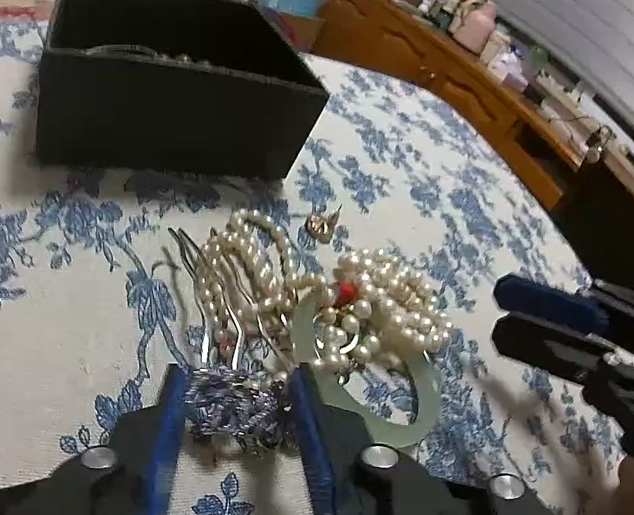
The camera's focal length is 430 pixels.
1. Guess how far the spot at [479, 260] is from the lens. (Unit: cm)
28.0 centimeters
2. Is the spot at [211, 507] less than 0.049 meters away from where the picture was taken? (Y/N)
N
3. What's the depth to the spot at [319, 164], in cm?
25.8 centimeters
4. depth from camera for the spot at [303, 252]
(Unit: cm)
19.9 centimeters
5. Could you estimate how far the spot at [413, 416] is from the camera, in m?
0.167 meters
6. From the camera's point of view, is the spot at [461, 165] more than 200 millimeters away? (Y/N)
Y
